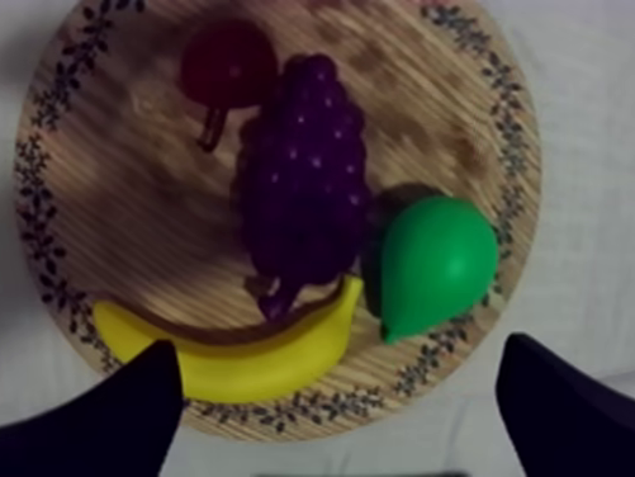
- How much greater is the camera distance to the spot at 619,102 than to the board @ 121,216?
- about 47 mm
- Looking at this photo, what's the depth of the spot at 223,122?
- about 267 mm
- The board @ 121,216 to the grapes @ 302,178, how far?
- about 112 mm
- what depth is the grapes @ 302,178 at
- about 235 mm
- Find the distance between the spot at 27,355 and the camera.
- about 275 mm
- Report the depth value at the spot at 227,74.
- about 221 mm
